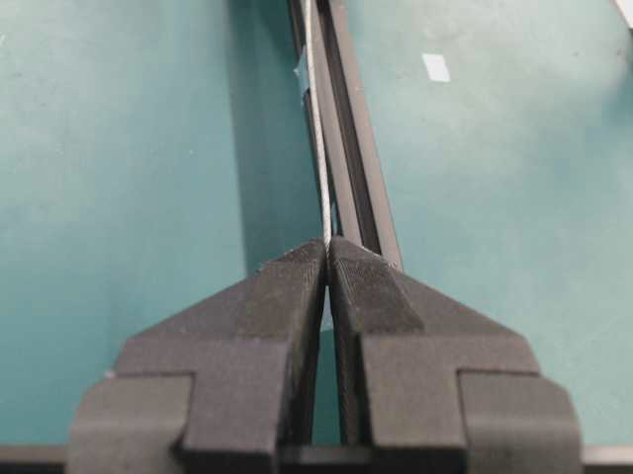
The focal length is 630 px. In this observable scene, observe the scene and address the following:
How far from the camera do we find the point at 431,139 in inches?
11.55

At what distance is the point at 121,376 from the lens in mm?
64

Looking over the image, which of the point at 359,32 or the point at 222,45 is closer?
the point at 222,45

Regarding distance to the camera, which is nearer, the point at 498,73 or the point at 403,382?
the point at 403,382

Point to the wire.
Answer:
(315, 118)

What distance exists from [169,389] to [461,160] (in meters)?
0.249

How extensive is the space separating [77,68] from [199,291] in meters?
0.117

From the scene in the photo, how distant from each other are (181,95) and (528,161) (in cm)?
16.4

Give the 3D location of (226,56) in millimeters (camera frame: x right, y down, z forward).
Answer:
(-37, -82, 293)

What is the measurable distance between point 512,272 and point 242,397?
225 mm

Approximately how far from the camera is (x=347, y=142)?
23.9 centimetres

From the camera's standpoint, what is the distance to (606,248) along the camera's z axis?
0.928 feet

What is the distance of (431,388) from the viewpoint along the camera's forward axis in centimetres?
6.1

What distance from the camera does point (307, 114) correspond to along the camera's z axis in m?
0.258

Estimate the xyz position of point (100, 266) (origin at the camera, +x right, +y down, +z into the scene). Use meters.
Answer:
(-0.074, 0.012, 0.227)

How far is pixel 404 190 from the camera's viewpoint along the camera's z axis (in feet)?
0.901

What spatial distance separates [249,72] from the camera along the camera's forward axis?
29.1 centimetres
